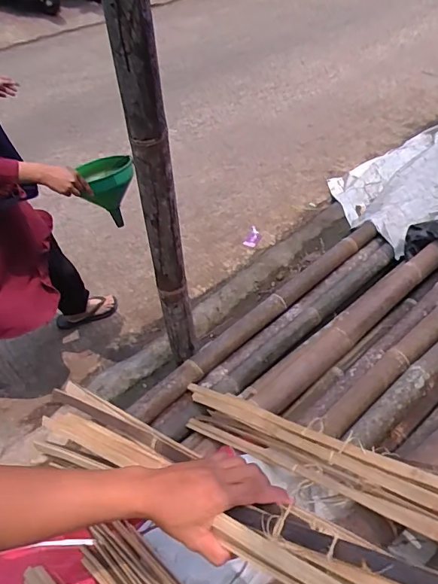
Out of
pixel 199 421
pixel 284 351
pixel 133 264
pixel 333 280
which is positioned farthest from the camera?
pixel 133 264

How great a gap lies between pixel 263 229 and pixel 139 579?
200.7cm

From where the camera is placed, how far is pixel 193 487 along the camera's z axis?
0.520 m

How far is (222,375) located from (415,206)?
1.275 meters

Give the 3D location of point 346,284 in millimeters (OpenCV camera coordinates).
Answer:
(499, -31, 1810)

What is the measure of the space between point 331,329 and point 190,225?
133.7 centimetres

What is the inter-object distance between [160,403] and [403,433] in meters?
0.689

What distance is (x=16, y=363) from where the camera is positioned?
6.345 feet

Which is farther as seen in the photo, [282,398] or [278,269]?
[278,269]

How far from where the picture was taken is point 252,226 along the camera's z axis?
252.2 centimetres

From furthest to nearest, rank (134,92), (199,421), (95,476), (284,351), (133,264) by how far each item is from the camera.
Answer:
(133,264)
(284,351)
(199,421)
(134,92)
(95,476)

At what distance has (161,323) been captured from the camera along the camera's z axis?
2.049m

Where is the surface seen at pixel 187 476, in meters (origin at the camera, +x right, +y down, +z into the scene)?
(-0.037, 0.212, 0.531)

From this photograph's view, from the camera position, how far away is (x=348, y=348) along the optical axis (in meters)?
1.463

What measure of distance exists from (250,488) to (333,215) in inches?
88.08

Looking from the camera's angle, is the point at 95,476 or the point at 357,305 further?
the point at 357,305

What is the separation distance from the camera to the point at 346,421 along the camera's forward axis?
48.56 inches

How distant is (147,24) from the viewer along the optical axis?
0.853 meters

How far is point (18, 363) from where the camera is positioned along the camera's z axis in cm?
193.4

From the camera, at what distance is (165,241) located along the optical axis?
121.8 centimetres

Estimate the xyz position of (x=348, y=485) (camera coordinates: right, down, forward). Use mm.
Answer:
(249, 371, 888)

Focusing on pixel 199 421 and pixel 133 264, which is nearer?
pixel 199 421

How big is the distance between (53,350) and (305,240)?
4.347ft
